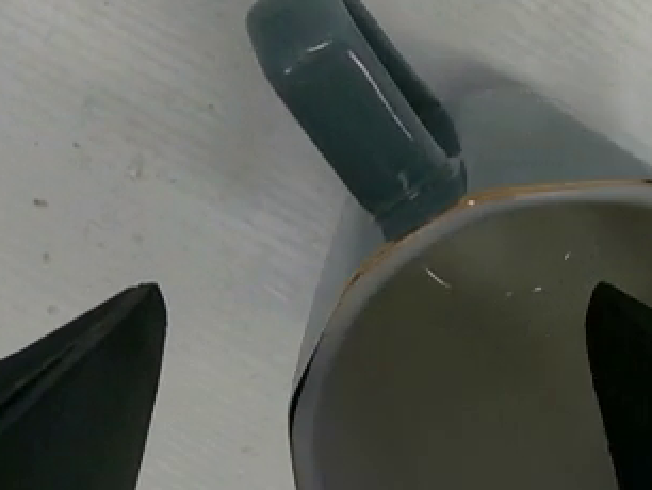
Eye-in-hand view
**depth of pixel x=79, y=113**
219 millimeters

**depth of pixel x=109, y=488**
122 millimeters

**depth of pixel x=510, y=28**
204 millimeters

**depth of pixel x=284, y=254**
231 millimeters

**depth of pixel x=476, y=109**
201 millimeters

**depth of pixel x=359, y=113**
112 millimeters

